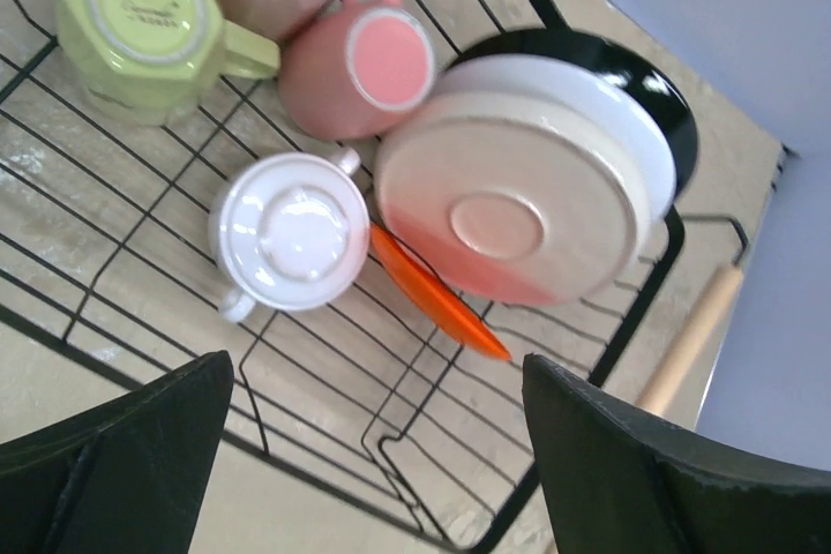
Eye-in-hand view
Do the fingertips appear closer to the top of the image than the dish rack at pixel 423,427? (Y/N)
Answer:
Y
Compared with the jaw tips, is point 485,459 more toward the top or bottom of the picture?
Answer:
Bottom
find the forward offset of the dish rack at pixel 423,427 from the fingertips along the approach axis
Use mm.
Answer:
142mm
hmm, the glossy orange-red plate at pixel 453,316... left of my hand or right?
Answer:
Right
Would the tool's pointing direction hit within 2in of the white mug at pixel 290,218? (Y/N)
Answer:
N
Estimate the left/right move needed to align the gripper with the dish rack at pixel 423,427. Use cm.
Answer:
3.0cm right
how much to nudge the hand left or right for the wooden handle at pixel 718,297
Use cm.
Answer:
24.0cm right
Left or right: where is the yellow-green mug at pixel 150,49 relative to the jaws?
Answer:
Left
